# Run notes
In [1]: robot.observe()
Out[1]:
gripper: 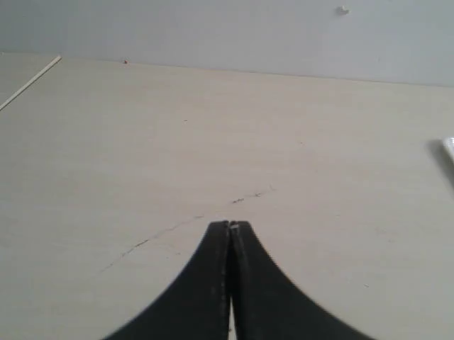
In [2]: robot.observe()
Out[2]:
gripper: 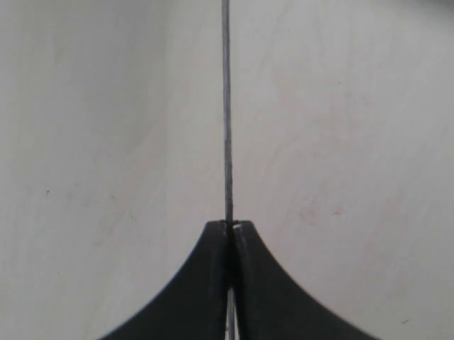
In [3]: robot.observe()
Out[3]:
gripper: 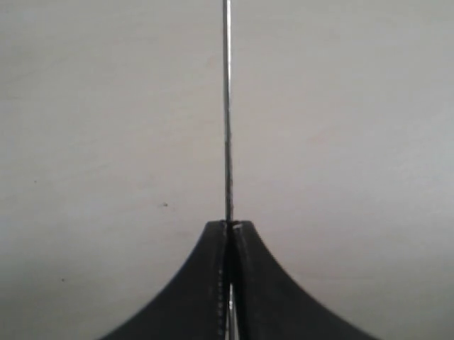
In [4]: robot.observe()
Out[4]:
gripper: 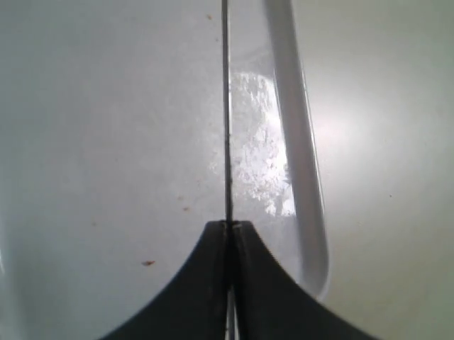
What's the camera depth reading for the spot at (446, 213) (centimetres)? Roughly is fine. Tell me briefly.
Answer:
It's 46 centimetres away.
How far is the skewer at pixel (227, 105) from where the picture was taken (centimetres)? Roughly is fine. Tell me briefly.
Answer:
19 centimetres, roughly.
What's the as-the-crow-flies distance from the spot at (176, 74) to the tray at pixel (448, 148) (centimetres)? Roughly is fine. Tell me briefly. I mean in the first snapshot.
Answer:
That's roughly 45 centimetres.
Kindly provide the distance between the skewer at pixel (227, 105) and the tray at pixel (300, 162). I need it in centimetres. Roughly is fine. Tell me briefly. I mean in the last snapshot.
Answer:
I get 7 centimetres.
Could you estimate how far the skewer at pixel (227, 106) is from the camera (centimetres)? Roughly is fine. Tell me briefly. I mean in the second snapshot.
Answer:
That's 18 centimetres.
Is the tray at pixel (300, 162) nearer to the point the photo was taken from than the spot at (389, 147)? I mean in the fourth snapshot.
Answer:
yes
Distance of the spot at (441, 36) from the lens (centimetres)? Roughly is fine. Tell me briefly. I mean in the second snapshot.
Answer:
Roughly 15 centimetres from the viewpoint.
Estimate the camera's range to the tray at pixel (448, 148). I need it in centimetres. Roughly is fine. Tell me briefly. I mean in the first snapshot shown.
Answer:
I'd say 48 centimetres.
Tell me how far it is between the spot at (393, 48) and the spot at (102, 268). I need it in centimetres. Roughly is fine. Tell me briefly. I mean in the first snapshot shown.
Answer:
60 centimetres
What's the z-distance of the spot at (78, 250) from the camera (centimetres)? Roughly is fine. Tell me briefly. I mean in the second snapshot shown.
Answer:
Roughly 23 centimetres from the viewpoint.
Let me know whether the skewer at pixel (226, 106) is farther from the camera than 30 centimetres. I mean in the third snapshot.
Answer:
no
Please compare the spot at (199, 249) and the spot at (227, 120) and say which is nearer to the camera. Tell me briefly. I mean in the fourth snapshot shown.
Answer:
Closer: the spot at (199, 249)
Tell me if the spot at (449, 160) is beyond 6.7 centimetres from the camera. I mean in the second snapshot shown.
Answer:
yes
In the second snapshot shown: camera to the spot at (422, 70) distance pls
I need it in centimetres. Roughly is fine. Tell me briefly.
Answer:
15 centimetres from the camera.
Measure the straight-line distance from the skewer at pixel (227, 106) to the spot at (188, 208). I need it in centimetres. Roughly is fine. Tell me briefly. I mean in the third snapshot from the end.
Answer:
About 6 centimetres.
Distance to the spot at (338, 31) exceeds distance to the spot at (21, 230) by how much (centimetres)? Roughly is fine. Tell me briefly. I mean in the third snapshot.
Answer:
It's 4 centimetres deeper.
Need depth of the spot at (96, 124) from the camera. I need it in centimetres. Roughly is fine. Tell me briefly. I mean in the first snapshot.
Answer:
The depth is 50 centimetres.
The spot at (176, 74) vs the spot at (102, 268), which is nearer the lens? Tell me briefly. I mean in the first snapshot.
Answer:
The spot at (102, 268) is nearer the lens.
